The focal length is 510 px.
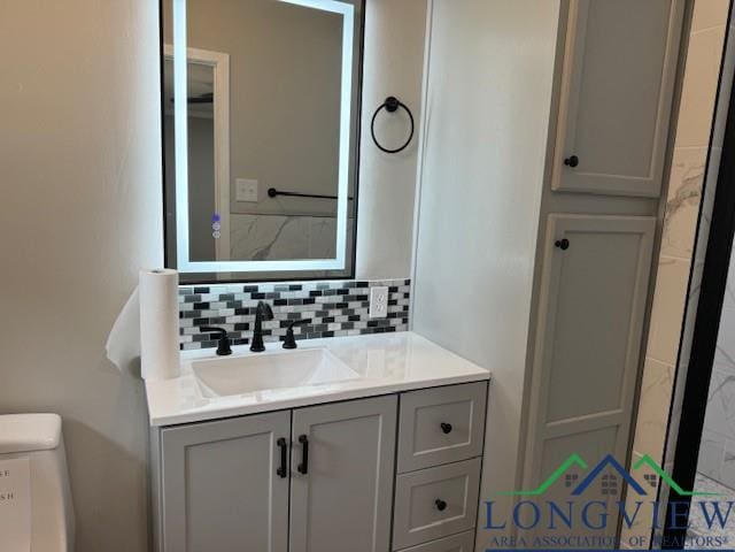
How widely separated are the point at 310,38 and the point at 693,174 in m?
1.22

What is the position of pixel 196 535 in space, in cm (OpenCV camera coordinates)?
(-41, 62, 123)

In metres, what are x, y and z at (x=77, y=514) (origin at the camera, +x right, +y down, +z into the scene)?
(-0.86, 0.70, 1.50)

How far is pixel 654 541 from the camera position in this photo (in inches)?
61.0

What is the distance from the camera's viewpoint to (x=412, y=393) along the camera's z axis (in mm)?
1426

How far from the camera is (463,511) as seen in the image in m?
1.58

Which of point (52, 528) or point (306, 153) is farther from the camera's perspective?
point (306, 153)

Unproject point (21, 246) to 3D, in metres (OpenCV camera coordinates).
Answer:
(-0.92, -0.08, 1.35)

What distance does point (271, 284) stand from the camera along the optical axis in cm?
168

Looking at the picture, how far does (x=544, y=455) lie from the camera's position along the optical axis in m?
1.49

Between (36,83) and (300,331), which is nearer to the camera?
(36,83)

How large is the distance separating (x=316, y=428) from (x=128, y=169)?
0.89 meters

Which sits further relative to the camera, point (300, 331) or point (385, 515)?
point (300, 331)

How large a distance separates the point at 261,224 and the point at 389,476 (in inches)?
34.0

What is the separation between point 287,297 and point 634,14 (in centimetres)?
129

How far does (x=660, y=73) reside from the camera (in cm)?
142

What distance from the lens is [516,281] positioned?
1415 millimetres

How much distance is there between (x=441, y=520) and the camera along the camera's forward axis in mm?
1553

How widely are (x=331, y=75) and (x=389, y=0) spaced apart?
339 mm

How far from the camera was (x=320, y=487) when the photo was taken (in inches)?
52.9

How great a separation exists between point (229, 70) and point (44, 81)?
1.61 feet
